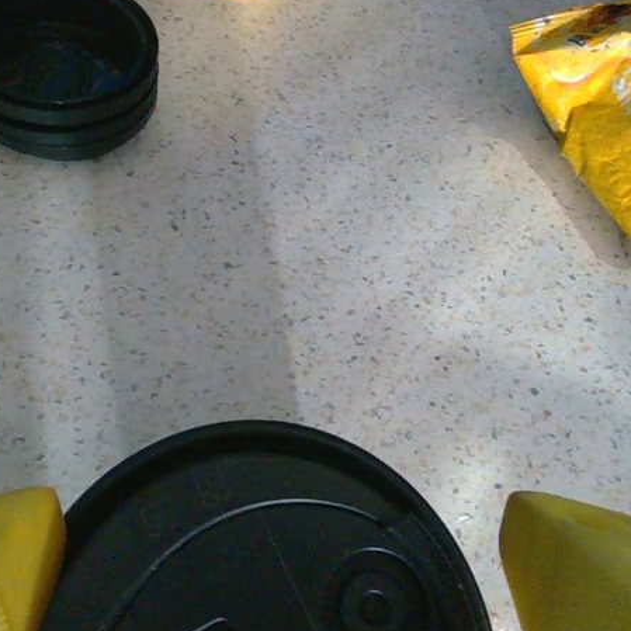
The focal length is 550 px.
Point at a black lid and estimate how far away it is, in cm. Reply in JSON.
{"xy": [255, 538], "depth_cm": 8.9}
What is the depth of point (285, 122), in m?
0.285
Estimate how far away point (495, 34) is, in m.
0.337
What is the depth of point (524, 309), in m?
0.252
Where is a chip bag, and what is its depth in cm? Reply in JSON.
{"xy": [624, 75], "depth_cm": 26.2}
